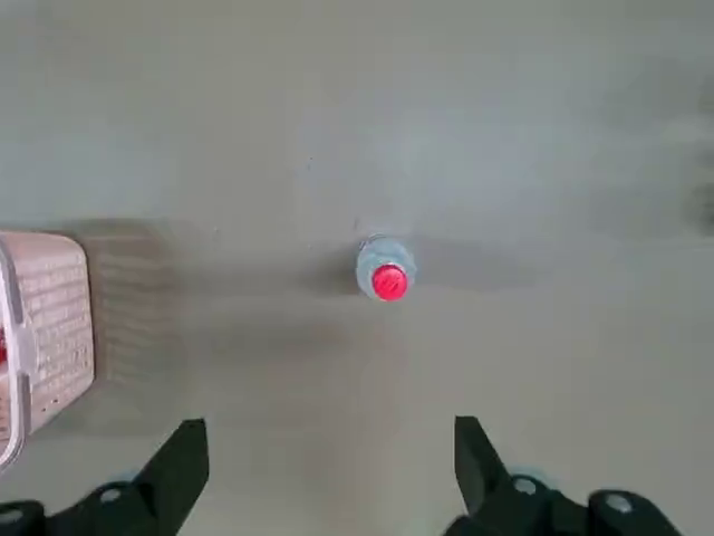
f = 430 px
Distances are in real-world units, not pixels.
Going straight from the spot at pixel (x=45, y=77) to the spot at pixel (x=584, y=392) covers 87.1 centimeters.
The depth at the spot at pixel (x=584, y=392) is 61.4 centimeters.
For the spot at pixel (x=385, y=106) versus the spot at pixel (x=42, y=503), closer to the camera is the spot at pixel (x=385, y=106).
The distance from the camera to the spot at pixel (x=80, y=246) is 61.1 centimeters.
